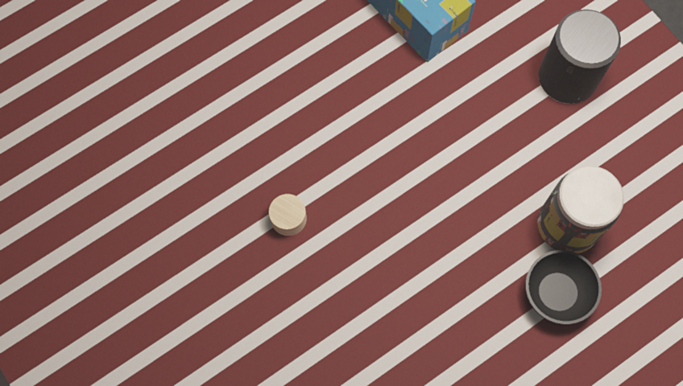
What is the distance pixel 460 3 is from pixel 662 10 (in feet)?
3.679

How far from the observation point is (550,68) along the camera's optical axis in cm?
111.0

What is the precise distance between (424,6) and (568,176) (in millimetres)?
272

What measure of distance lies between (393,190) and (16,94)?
482 mm

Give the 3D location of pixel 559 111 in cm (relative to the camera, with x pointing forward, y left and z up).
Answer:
(115.5, -26.8, 10.0)

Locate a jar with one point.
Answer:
(581, 209)

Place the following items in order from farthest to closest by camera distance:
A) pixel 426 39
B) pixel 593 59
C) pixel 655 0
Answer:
pixel 655 0
pixel 426 39
pixel 593 59

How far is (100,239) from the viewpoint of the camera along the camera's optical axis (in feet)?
3.638

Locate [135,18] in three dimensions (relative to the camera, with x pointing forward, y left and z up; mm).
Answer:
(1198, 262, 222)

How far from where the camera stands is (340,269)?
1.096m

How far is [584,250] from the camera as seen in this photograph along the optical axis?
108.7 centimetres

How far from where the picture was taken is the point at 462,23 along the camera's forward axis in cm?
115.1

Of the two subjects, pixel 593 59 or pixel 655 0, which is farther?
pixel 655 0

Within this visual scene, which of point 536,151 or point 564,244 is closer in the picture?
point 564,244

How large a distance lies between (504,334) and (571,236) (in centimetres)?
13.7

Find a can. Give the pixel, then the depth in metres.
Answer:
(579, 55), 1.056 metres

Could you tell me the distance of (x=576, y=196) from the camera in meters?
1.000

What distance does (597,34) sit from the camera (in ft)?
3.493

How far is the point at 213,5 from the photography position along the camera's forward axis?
3.947 feet
